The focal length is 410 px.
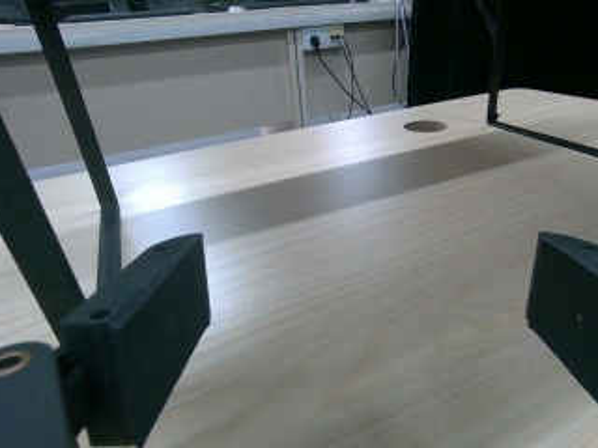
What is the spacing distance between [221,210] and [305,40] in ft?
3.542

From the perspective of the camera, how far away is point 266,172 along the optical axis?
437mm

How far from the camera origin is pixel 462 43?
115.7cm

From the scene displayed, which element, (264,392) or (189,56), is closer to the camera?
(264,392)

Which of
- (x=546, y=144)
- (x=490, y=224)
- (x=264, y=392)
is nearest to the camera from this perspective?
(x=264, y=392)

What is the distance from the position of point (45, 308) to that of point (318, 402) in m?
0.115

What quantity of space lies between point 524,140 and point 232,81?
0.987 meters

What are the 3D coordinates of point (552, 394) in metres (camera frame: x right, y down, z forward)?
(0.109, 0.074, 0.164)

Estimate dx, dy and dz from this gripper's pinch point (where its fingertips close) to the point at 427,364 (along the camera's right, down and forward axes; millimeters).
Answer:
(40, 61, 76)

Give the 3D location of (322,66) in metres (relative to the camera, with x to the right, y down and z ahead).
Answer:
(0.081, -0.525, 1.342)

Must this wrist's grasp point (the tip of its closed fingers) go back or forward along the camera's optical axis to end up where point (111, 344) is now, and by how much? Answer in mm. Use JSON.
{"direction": "back", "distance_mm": 47}

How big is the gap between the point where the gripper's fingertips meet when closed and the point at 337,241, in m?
0.187

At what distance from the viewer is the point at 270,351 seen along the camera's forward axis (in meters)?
0.207

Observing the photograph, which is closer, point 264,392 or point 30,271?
point 30,271

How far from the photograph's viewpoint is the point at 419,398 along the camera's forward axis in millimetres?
172

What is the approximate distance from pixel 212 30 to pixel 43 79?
453mm

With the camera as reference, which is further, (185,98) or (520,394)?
(185,98)

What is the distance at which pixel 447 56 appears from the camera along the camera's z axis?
1.199 meters

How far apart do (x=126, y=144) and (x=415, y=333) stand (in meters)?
1.203

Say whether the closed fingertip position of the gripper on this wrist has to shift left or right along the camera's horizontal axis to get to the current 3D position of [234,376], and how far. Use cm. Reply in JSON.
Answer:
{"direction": "left", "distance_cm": 5.1}

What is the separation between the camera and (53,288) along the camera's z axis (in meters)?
0.161

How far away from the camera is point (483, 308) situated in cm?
21.6

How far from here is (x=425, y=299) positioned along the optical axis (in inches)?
9.03

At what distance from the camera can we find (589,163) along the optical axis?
387mm

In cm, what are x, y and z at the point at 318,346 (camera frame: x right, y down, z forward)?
(1.1, 6.2, 20.6)

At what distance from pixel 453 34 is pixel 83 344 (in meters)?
1.318

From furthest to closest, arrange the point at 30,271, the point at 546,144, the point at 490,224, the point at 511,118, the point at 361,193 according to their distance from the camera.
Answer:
the point at 511,118 → the point at 546,144 → the point at 361,193 → the point at 490,224 → the point at 30,271
